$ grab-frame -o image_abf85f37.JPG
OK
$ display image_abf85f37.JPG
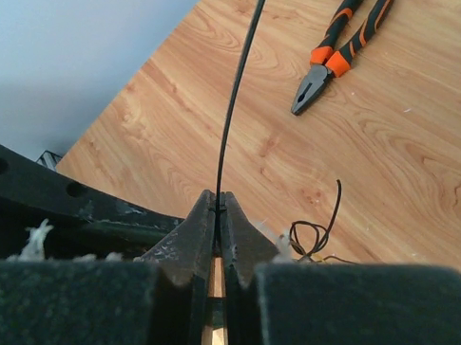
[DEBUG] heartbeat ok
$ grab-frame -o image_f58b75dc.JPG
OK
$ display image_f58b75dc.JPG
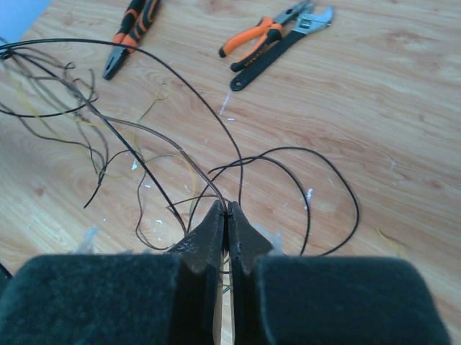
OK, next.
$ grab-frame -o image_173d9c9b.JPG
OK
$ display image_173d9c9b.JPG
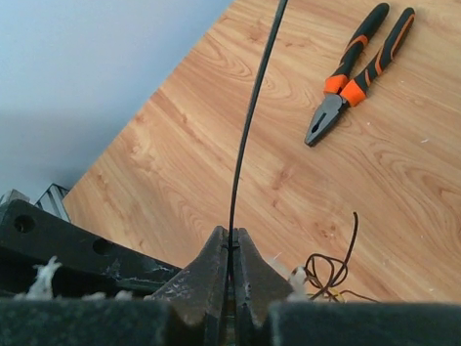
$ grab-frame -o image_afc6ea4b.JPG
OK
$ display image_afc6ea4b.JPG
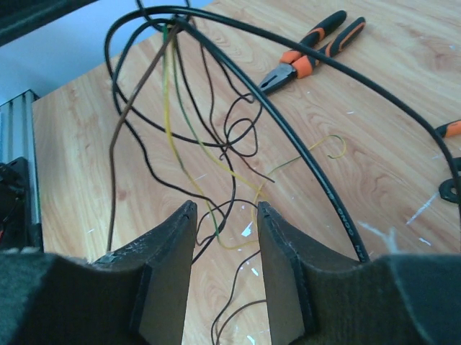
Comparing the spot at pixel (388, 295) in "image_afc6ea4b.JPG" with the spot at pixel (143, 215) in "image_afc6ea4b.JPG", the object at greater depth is the spot at pixel (143, 215) in "image_afc6ea4b.JPG".
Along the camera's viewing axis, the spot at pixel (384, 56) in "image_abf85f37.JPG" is 42.7 cm out.
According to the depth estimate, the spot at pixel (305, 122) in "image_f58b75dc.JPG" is 36.9 cm from the camera.
